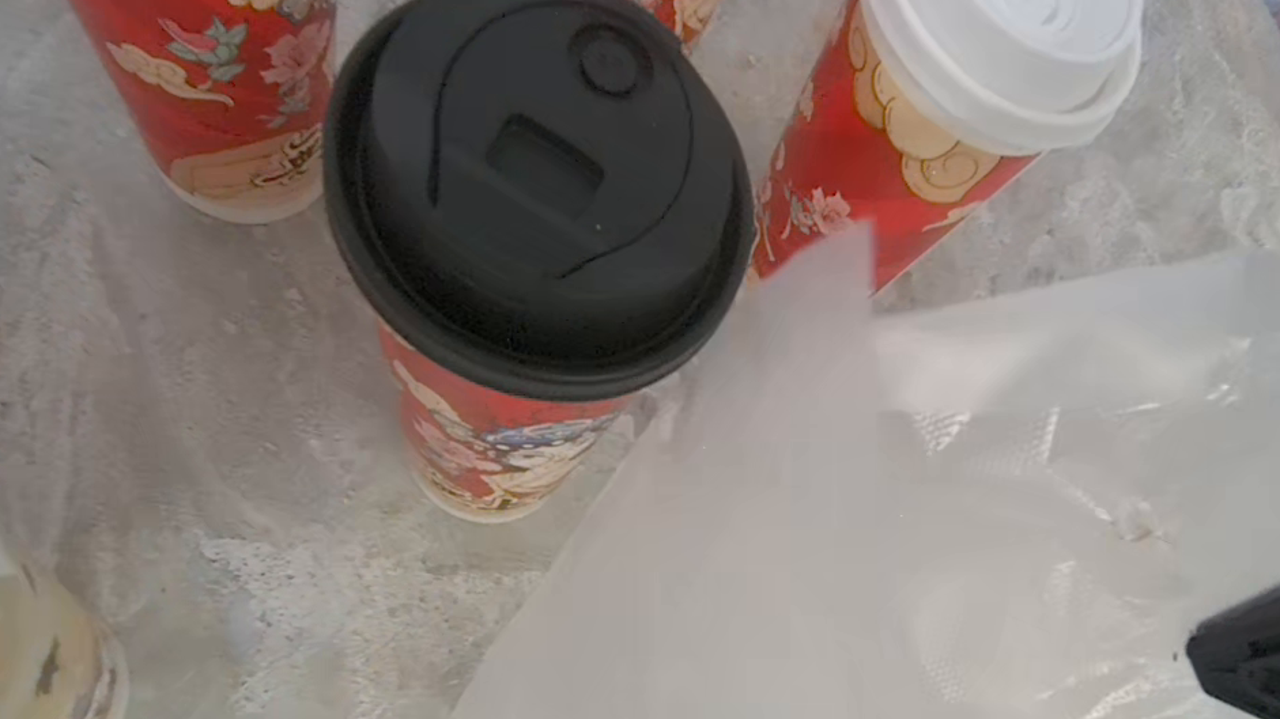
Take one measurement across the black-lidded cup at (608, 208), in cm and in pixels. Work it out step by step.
Actual span ≈ 8.0 cm
Opposite edges: (363, 292), (743, 163)
Span in pixels = √((743 - 363)² + (292 - 163)²) = 401 px
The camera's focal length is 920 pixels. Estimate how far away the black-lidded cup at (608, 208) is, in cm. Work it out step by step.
Depth = focal length × actual span / span in pixels = 920 × 8.0 / 401 = 18.4 cm
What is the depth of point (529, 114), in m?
0.178
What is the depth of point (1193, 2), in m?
0.554
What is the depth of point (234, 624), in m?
0.297
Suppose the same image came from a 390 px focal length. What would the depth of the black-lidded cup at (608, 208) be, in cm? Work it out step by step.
Depth = focal length × actual span / span in pixels = 390 × 8.0 / 401 = 7.8 cm
